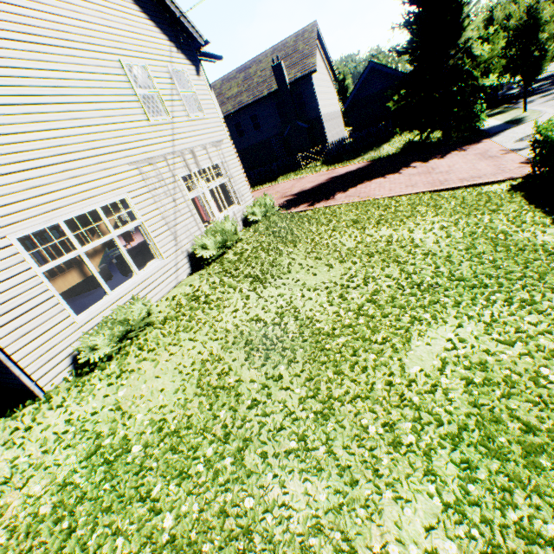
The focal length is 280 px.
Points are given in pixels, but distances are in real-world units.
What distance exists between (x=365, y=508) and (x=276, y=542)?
0.95 meters

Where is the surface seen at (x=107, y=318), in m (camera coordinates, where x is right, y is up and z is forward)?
(-3.89, -0.95, 6.37)

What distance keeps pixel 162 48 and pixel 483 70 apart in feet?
59.6

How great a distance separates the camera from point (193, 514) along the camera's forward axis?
310 centimetres

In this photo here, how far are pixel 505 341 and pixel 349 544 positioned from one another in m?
3.38

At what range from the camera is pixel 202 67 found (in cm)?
1180

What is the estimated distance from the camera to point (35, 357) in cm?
525

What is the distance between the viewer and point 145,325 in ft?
21.6

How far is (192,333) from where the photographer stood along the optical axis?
5.85 metres

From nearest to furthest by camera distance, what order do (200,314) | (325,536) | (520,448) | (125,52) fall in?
1. (325,536)
2. (520,448)
3. (200,314)
4. (125,52)

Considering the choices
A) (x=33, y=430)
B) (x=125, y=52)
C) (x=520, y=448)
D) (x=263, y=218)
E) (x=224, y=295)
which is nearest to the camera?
(x=520, y=448)

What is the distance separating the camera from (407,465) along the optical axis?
304 cm

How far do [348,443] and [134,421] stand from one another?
3299 mm

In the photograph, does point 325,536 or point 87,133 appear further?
point 87,133

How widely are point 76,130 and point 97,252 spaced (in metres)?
2.85

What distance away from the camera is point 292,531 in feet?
9.21

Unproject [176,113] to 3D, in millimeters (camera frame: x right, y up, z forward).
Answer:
(-3402, 5504, 9344)

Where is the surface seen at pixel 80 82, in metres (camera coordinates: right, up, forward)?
(-4.74, 4.68, 6.66)

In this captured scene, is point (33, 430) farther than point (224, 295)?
No

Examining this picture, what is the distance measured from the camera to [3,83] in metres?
5.38

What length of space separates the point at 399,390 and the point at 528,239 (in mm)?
5298

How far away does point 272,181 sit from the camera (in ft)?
82.9
